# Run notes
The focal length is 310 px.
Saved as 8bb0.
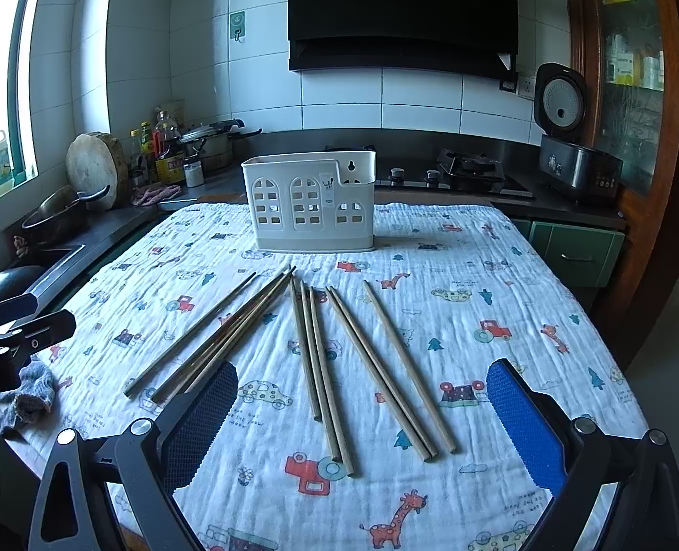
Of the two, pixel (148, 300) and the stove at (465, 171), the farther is the stove at (465, 171).
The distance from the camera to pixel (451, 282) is thirty-eight centimetres.
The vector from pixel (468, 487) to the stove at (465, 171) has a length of ninety-seven centimetres.
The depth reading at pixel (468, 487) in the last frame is seventeen centimetres.
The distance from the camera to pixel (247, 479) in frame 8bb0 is eighteen centimetres.
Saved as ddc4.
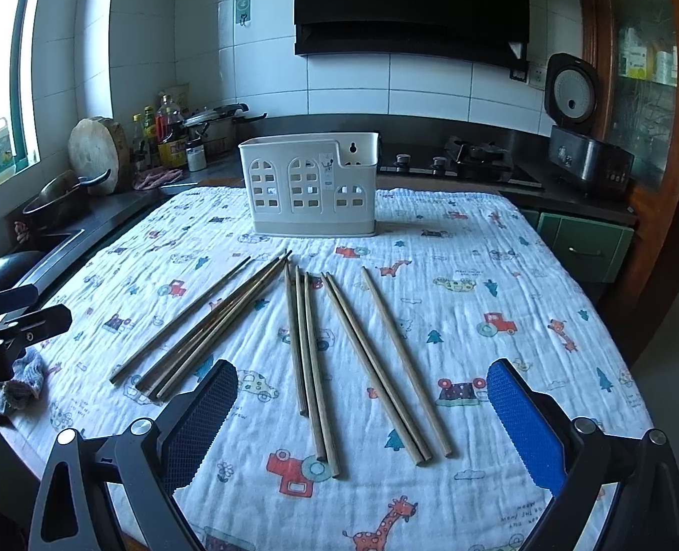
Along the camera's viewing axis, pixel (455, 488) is sixteen centimetres out.
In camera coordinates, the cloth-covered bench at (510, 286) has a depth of thirty-three centimetres.
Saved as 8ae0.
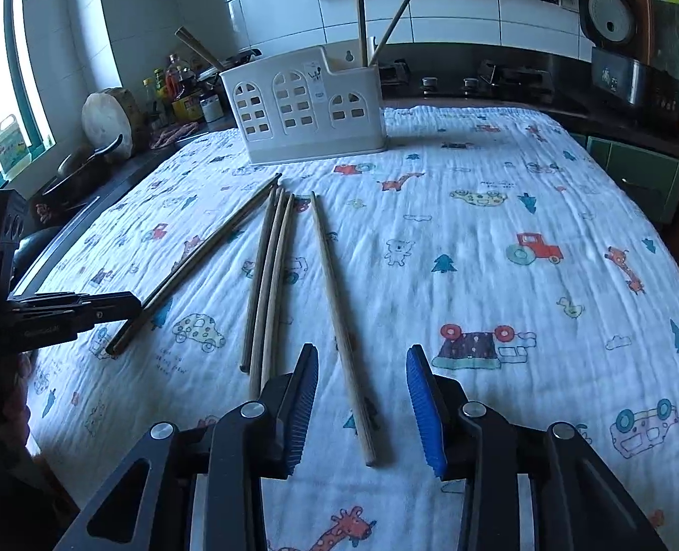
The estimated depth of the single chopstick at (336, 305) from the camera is eighteen centimetres.
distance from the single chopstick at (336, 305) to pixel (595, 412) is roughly sixteen centimetres
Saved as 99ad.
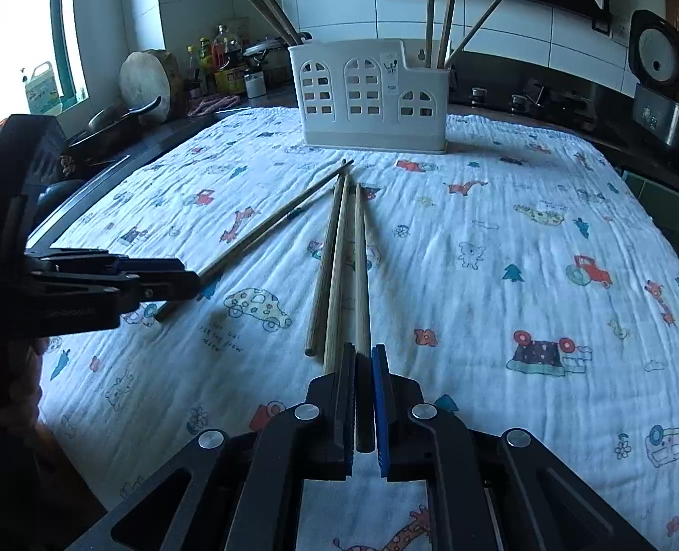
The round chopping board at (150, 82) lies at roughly seventy-two centimetres from the camera.
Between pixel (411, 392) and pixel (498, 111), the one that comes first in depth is pixel (411, 392).
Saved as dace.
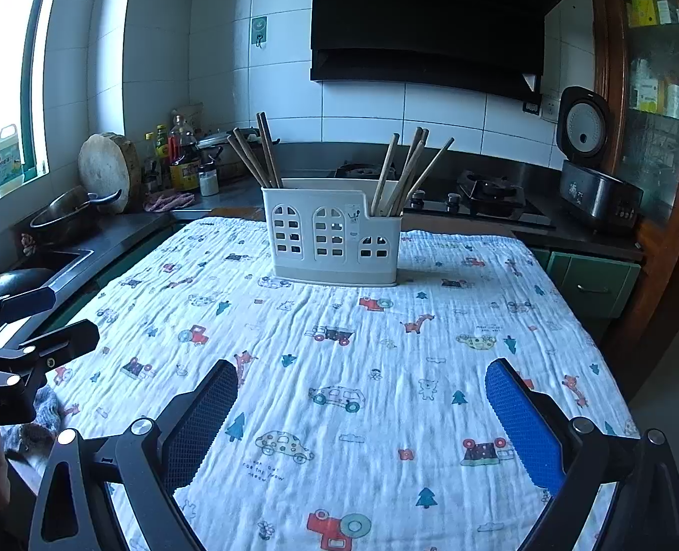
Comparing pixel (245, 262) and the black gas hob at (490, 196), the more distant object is the black gas hob at (490, 196).
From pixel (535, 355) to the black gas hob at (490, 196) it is seventy-three centimetres.
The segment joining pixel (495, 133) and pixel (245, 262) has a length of one hundred ten centimetres.
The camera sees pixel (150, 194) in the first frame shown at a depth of eighty-five centimetres.
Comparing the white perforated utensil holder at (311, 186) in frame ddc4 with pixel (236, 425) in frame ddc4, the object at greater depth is the white perforated utensil holder at (311, 186) in frame ddc4.
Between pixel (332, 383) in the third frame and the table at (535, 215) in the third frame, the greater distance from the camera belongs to the table at (535, 215) in the third frame.
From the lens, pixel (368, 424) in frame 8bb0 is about twenty-two centimetres away.
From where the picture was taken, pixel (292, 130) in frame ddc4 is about one hundred eighteen centimetres away.
